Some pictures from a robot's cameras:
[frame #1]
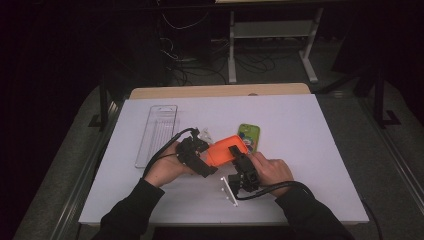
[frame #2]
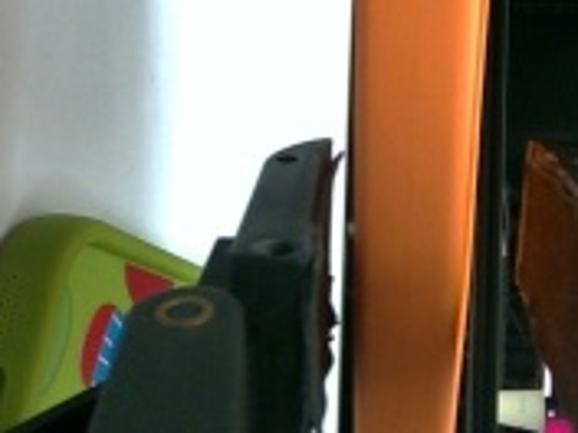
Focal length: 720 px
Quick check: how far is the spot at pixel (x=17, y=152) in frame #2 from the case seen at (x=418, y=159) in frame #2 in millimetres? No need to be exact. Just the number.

97

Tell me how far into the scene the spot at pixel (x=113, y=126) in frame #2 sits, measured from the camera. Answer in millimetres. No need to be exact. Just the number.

181

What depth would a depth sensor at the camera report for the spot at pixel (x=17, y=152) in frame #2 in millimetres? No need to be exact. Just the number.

148

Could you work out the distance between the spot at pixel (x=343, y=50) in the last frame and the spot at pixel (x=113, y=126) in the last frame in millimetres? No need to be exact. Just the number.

254

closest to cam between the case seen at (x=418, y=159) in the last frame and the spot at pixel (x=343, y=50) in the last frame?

case seen at (x=418, y=159) in the last frame

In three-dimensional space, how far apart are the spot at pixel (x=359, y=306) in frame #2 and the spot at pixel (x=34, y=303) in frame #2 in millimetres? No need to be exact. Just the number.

85

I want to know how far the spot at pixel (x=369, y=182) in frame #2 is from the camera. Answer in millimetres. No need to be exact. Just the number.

82

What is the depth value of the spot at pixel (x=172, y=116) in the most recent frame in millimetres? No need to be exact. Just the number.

211

